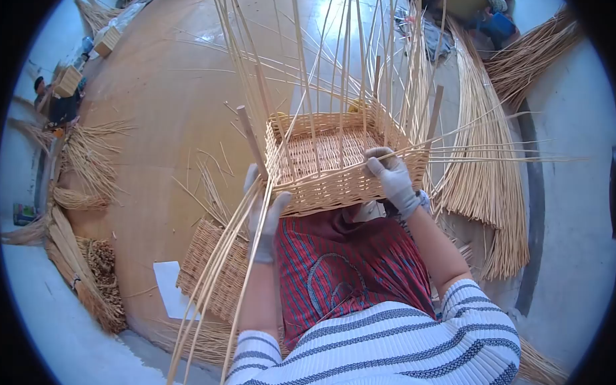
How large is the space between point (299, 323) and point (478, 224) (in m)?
1.060

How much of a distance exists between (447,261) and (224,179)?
0.926m

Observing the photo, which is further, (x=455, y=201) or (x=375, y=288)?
(x=455, y=201)

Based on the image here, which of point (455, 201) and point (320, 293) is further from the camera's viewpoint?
point (455, 201)

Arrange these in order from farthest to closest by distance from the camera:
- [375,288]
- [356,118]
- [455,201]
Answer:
[455,201], [356,118], [375,288]

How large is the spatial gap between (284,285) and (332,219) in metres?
0.406

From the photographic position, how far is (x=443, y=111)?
36.33 inches

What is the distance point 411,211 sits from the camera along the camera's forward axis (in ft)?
1.220

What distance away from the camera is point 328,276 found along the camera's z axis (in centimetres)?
51.0

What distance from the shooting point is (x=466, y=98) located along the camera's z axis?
85.9cm

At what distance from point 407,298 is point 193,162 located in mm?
1080

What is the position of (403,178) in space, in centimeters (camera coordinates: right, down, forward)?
(19.5, -2.9, 38.9)

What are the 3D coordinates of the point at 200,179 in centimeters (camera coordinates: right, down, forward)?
(-53.6, -6.3, 92.6)

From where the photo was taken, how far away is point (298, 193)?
0.493m

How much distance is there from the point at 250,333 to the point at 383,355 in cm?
26.7

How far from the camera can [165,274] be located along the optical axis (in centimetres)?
82.1

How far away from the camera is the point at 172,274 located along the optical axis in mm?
814

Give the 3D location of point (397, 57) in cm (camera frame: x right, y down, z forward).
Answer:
(51.0, -78.3, 91.6)

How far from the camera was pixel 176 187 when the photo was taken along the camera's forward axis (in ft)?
3.044

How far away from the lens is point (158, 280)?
0.832 meters

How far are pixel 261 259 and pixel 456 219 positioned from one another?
97.6 cm

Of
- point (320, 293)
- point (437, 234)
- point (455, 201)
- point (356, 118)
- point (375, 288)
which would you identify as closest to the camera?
point (437, 234)
